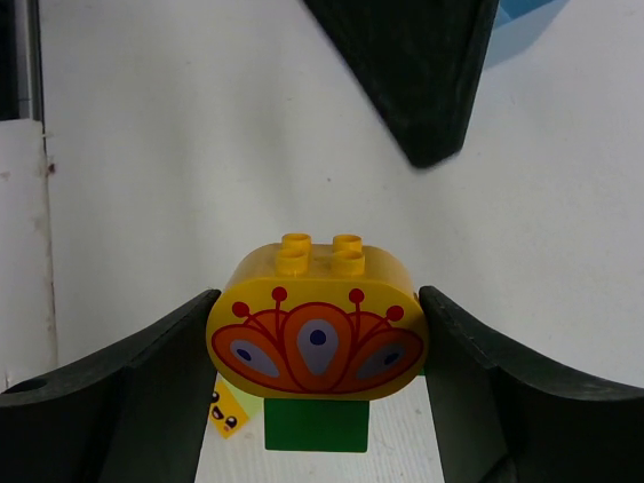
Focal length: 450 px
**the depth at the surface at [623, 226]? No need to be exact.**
42 centimetres

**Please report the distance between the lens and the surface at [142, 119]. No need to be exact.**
37 centimetres

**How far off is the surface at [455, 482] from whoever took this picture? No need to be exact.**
10 centimetres

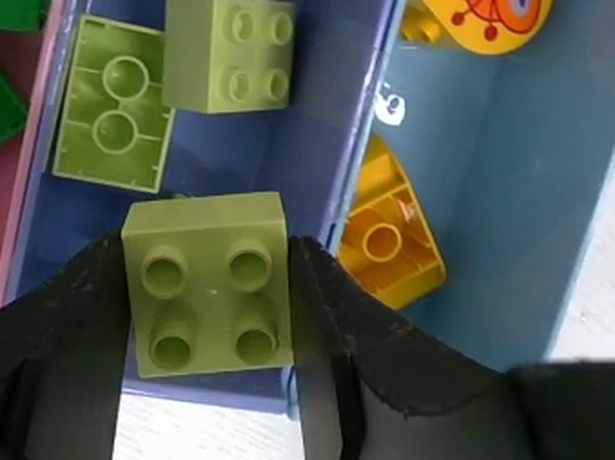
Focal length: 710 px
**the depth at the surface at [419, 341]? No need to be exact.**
9 centimetres

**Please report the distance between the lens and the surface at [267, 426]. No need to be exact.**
27 centimetres

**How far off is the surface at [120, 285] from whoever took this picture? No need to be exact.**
13 centimetres

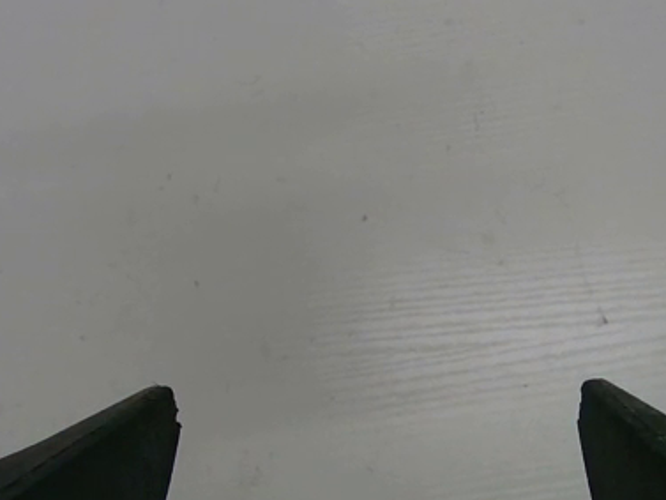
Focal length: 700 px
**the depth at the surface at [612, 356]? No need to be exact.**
31 centimetres

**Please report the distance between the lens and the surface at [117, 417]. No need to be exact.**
12 centimetres

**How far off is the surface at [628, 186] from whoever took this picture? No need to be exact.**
33 centimetres

